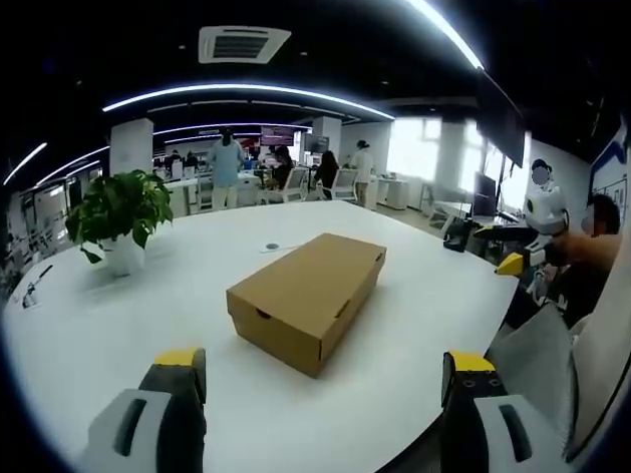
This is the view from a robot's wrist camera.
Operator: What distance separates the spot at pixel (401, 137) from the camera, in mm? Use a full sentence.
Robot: The spot at pixel (401, 137) lies at roughly 4473 millimetres from the camera.
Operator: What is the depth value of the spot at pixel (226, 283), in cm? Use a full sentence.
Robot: Measured from the camera, the spot at pixel (226, 283) is 45 centimetres away.
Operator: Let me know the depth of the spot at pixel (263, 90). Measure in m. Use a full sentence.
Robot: Measured from the camera, the spot at pixel (263, 90) is 3.79 metres away.
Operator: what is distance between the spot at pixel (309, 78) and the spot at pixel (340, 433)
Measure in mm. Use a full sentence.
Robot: The 3D distance between the spot at pixel (309, 78) and the spot at pixel (340, 433) comes to 4688 millimetres.
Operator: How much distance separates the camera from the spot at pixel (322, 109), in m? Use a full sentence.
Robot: From where the picture was taken, the spot at pixel (322, 109) is about 4.94 metres away.
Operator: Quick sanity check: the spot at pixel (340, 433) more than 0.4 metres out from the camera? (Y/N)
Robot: N.
